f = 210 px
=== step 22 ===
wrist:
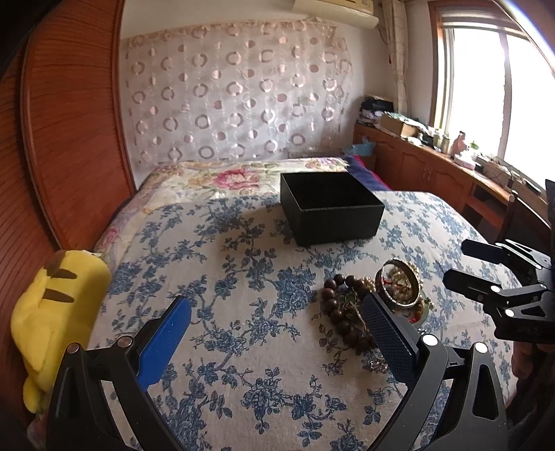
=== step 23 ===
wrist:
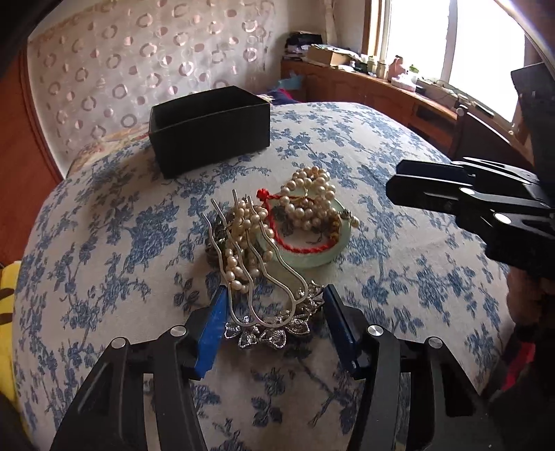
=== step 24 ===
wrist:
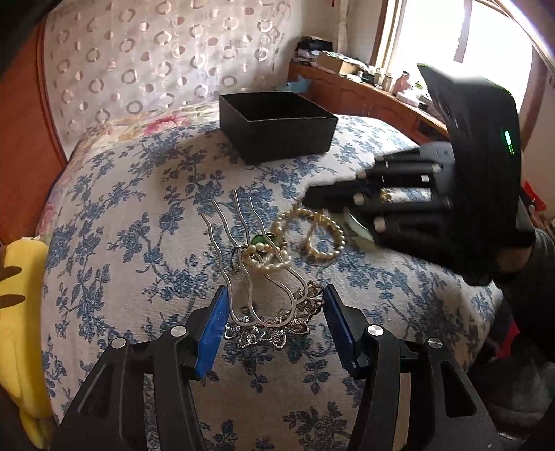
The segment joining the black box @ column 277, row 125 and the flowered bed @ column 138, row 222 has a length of 17.8 centimeters.
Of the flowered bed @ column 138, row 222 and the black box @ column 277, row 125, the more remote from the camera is the black box.
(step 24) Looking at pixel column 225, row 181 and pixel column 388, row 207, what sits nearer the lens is pixel column 388, row 207.
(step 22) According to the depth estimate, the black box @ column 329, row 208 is 25.6 centimeters from the camera.
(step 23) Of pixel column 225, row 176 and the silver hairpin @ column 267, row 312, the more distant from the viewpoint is pixel column 225, row 176.
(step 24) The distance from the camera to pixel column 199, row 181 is 21.8 centimeters.
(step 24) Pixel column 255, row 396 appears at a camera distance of 10.5 centimeters.
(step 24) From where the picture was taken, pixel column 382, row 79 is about 128.3 centimeters away.
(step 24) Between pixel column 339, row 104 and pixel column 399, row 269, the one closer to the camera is pixel column 399, row 269.
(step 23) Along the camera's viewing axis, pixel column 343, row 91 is 130.4 centimeters out.
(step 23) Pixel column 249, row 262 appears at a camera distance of 13.7 centimeters.
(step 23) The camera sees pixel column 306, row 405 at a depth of 8.7 centimeters.
